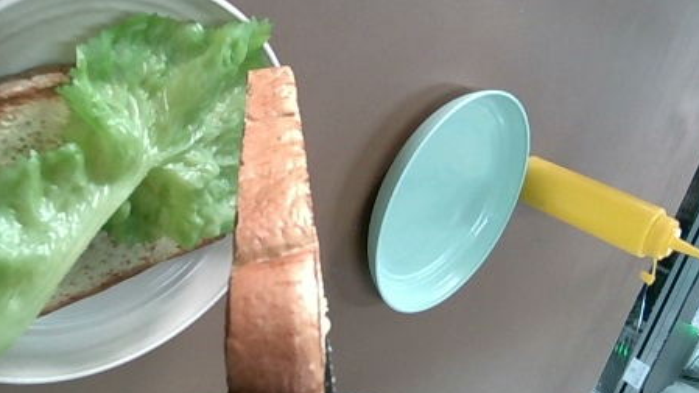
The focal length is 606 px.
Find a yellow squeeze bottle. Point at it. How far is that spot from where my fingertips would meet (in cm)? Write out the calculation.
Where the fingertips would meet: pixel (286, 372), depth ~ 16.4 cm
Yellow squeeze bottle: pixel (590, 208), depth ~ 55.6 cm
Ahead = object depth - fingertip depth = 55.6 - 16.4 = 39.2 cm
Right of the fingertips ~ 25.6 cm
Down from the fingertips ~ -0.3 cm
Total distance = sqrt(ahead**2 + right**2 + down**2) = sqrt(39.2**2 + 25.6**2 + (-0.3)**2) = 46.8 cm
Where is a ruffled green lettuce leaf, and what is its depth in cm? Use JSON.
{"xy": [133, 137], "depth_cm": 24.4}
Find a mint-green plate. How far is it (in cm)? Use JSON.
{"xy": [444, 200], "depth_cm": 52.0}
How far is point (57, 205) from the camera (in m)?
0.225
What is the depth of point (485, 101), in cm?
47.4
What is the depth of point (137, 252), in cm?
29.7
